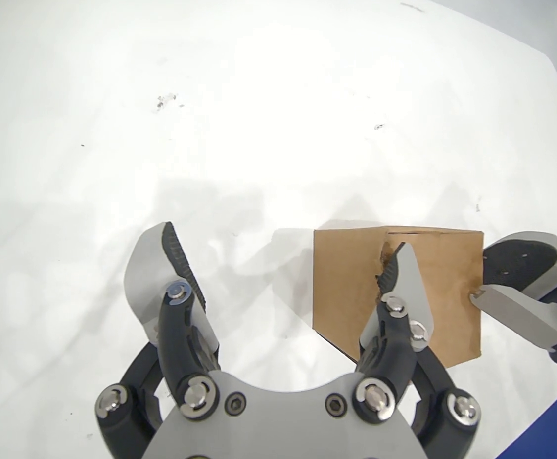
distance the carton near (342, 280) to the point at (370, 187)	10.0 cm.
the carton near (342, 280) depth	15.1 cm.
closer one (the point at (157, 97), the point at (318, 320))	The point at (157, 97).
